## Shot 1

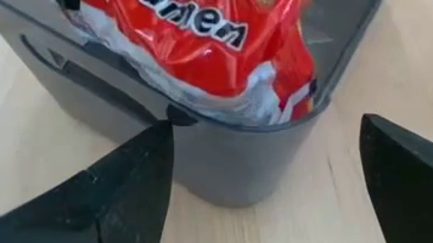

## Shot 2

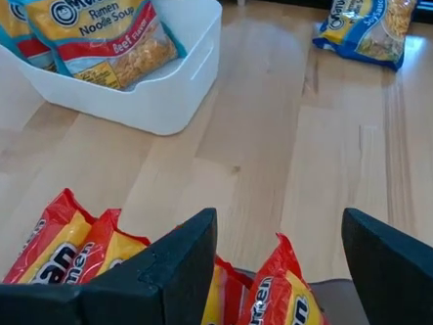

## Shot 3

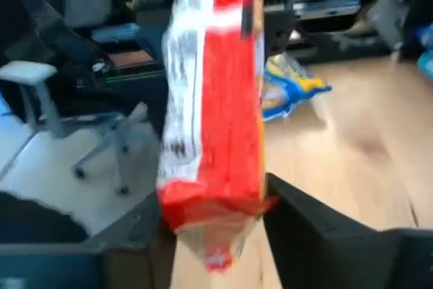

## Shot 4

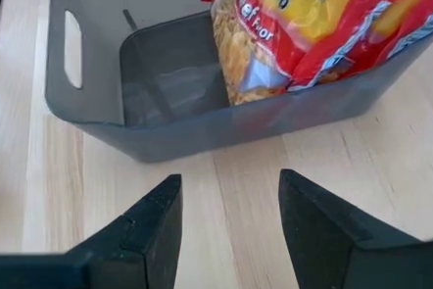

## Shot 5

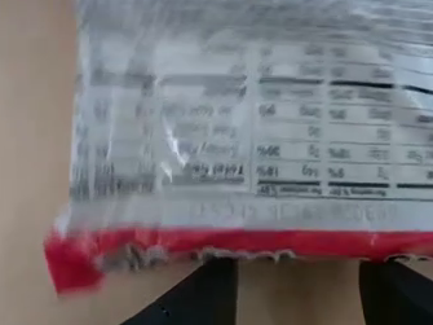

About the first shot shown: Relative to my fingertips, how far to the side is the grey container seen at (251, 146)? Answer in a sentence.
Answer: Relative to the jaws, the side-to-side position of the grey container seen at (251, 146) is 0.5 centimeters to the left.
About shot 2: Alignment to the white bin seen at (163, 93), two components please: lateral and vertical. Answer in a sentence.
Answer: Depth aside, aligning with the white bin seen at (163, 93) needs a move of 8.6 centimeters to the left and 1.9 centimeters up.
